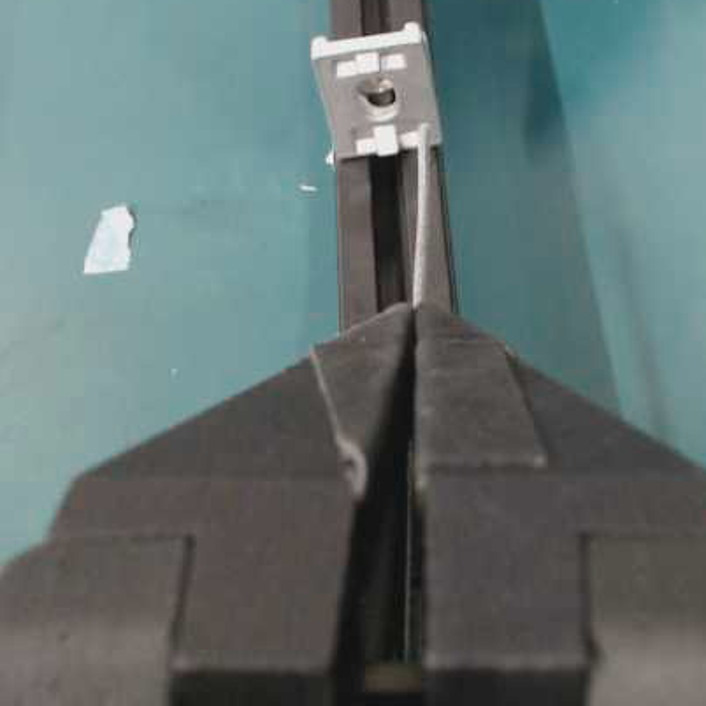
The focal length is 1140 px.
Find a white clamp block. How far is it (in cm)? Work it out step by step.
Location: (373, 78)
Opposite edges: (324, 101), (433, 82)
Size in the image = √((433 - 324)² + (101 - 82)²) = 111 px
Physical size ≈ 1.9 cm
Distance = focal length · physical size / size in the image = 1140 · 1.9 / 111 = 19.5 cm
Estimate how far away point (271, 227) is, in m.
0.26
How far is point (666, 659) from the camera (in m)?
0.07
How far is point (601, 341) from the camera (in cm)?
22.9
